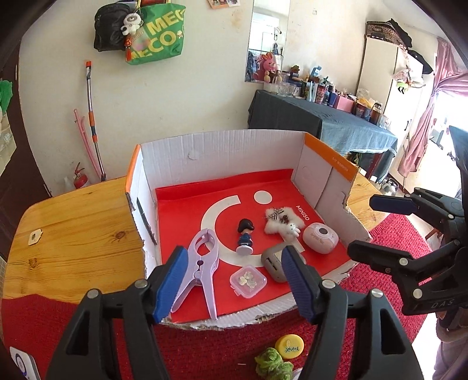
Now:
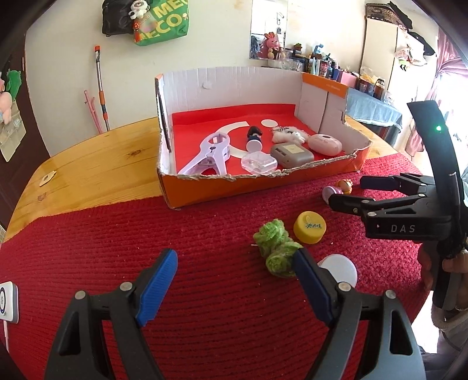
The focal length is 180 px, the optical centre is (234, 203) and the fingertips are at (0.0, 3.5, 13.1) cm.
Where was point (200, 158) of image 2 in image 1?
[188, 280]
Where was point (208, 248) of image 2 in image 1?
[202, 366]
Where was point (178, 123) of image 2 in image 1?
[163, 198]
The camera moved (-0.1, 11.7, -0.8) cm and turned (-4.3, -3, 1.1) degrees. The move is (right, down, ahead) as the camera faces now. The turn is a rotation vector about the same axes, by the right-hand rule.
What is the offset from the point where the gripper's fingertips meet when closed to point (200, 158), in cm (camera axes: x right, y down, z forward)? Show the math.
Same point in image 1: (188, 280)
Lens distortion: too large to triangulate
Estimated depth ≈ 18.8 cm
Right of the camera ≈ -3.7 cm
Down from the camera ≈ -4.8 cm
Offset = (right, down, depth) − fingertips = (-3.7, -4.8, 18.8) − (0.0, 3.5, 13.1) = (-3.7, -8.3, 5.7) cm
Between the fingers? no
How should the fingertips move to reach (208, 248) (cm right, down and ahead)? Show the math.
Same point in image 1: (202, 366)
Lens distortion: too large to triangulate
Estimated depth ≈ 14.4 cm
Right of the camera ≈ -2.1 cm
Down from the camera ≈ 3.8 cm
Offset = (right, down, depth) − fingertips = (-2.1, 3.8, 14.4) − (0.0, 3.5, 13.1) = (-2.1, 0.3, 1.3) cm
Between the fingers? maybe
